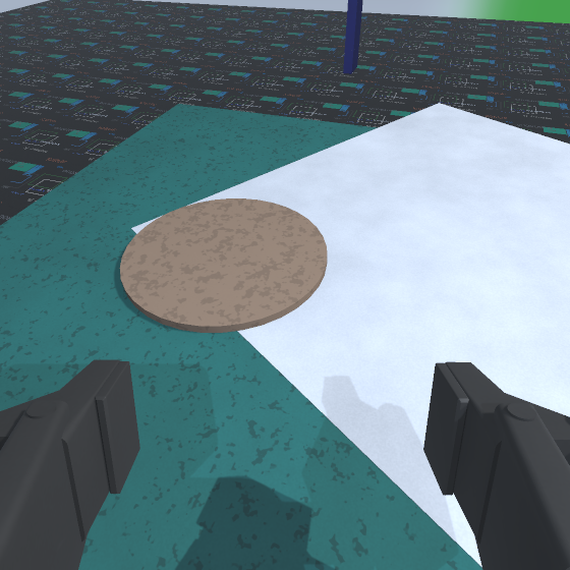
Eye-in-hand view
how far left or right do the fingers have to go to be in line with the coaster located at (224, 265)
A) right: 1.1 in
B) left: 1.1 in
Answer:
B
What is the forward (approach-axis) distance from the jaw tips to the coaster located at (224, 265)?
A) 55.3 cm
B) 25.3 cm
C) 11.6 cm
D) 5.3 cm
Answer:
C
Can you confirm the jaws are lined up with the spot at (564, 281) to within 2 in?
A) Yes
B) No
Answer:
B
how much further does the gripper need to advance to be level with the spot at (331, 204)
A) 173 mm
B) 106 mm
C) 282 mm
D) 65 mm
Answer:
A
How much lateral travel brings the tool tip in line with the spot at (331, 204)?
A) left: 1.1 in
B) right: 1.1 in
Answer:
B
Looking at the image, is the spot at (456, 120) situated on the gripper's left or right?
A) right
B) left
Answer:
A
